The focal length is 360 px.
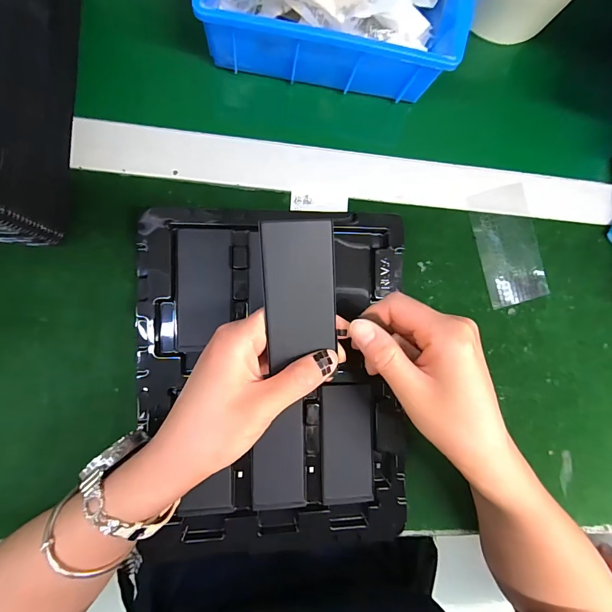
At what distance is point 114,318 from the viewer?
0.29 meters

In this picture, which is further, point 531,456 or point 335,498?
point 531,456

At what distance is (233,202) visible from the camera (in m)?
0.30

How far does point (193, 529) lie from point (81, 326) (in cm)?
18.7

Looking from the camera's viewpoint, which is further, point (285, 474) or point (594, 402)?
point (594, 402)

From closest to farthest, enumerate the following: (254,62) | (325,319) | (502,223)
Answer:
1. (325,319)
2. (254,62)
3. (502,223)

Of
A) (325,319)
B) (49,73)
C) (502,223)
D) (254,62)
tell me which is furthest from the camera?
(502,223)

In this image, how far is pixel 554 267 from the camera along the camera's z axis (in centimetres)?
34.3

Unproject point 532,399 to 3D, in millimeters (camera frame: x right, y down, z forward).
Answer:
(217, 90, 343)

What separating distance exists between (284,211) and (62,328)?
202 millimetres

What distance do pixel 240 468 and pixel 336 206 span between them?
237mm

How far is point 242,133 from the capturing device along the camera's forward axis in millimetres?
581

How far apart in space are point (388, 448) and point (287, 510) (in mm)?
99

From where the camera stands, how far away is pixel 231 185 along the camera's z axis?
30.2 cm

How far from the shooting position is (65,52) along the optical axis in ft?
0.88

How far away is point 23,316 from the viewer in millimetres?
271

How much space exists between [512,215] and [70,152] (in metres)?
0.39

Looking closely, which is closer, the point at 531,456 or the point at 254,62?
the point at 254,62

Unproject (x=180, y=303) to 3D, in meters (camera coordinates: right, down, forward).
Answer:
(-0.102, -0.002, 0.288)

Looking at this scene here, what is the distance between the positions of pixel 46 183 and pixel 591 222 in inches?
18.65

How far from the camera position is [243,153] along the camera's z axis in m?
0.30

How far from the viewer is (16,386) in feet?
0.88

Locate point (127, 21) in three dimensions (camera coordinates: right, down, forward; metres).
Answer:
(-0.225, -0.359, 0.446)
